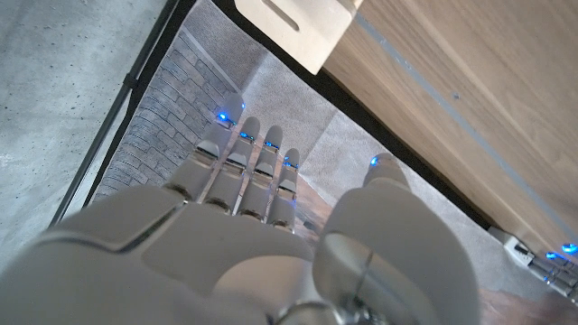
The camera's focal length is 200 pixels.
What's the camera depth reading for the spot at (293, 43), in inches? roughly 11.0in
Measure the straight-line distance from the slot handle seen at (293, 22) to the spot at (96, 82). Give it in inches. roughly 24.1in
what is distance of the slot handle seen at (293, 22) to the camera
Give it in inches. roughly 9.4in
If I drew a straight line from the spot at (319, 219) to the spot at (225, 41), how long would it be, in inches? roughly 20.2in
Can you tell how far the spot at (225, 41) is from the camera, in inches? roughly 19.6in
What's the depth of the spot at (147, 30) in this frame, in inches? roughly 23.8in
